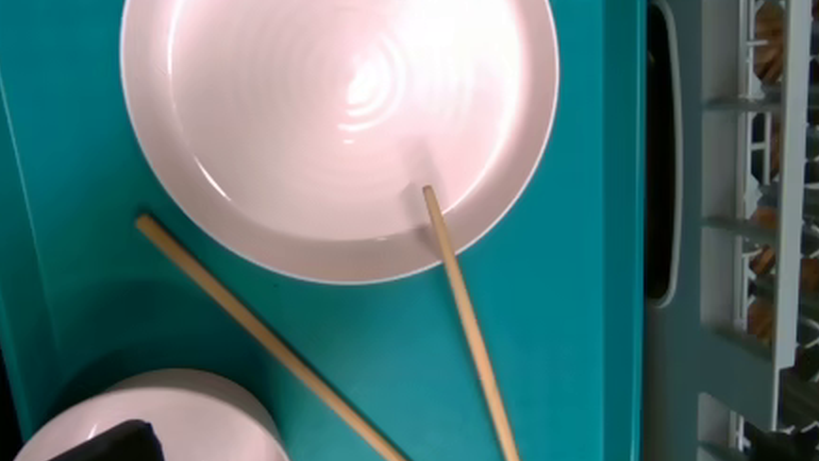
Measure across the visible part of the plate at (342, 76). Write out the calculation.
Actual size ≈ 18.6 cm
Edges: (125, 90), (557, 90)
Size in the image = 557 - 125 = 432 px
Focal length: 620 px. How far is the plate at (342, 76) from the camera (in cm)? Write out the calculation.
Distance from the camera = focal length × actual size / size in the image = 620 × 18.6 / 432 = 26.7 cm
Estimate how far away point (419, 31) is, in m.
0.283
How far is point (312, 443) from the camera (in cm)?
31.6
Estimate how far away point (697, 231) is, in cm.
28.6
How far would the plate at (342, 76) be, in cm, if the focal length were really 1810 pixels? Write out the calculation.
Distance from the camera = focal length × actual size / size in the image = 1810 × 18.6 / 432 = 77.9 cm
